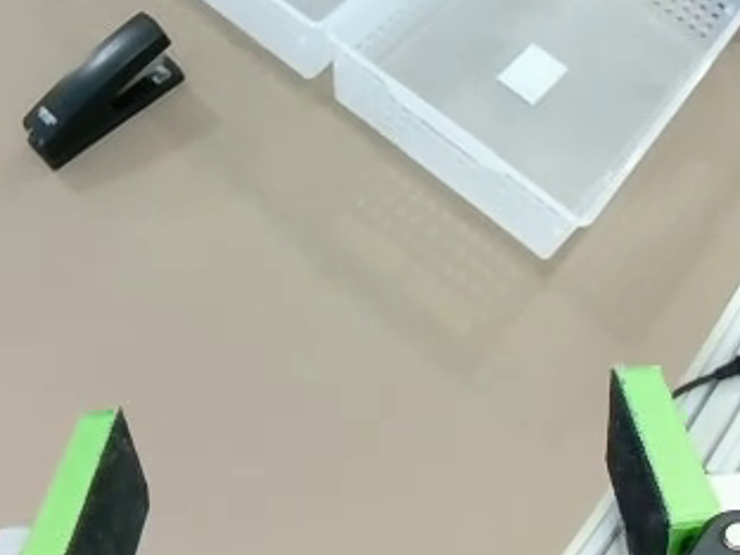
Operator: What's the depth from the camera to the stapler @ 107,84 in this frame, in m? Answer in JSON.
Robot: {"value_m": 0.562}
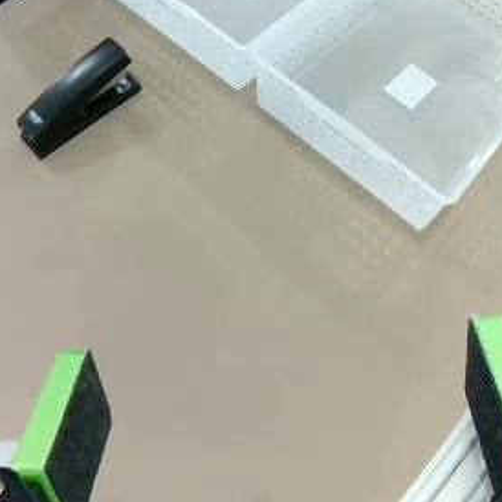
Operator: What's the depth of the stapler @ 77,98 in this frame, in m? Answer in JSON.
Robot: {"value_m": 0.562}
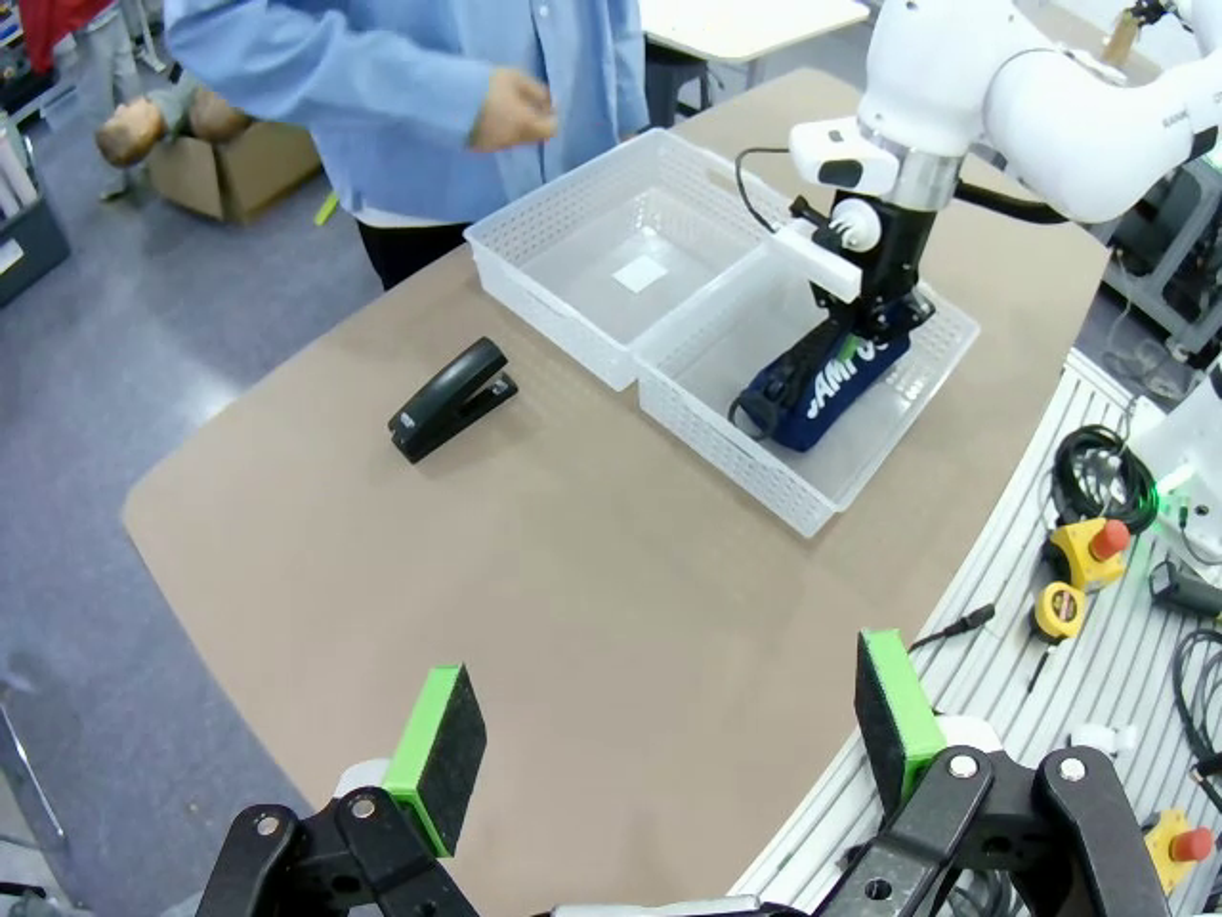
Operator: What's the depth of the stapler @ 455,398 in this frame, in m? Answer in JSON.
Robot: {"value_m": 0.563}
